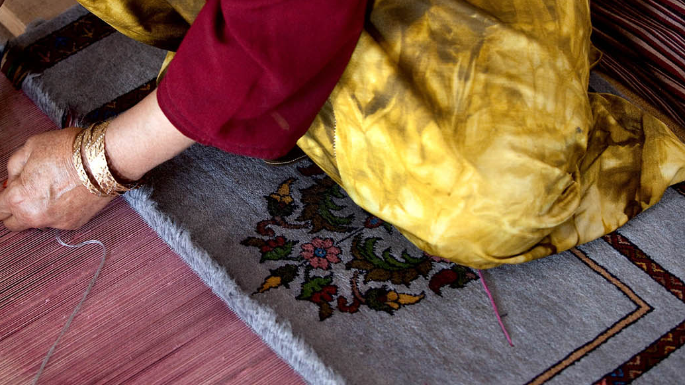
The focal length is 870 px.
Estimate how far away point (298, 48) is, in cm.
62.4
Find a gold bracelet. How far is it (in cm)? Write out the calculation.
Location: (102, 163)
Opposite edges: (94, 128), (112, 194)
Span in pixels = sqrt((112 - 94)**2 + (194 - 128)**2) = 68 px
True span ~ 5.9 cm
Depth = focal length * true span / span in pixels = 870 * 5.9 / 68 = 75.5 cm
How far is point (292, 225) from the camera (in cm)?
81.2
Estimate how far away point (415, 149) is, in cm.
68.8
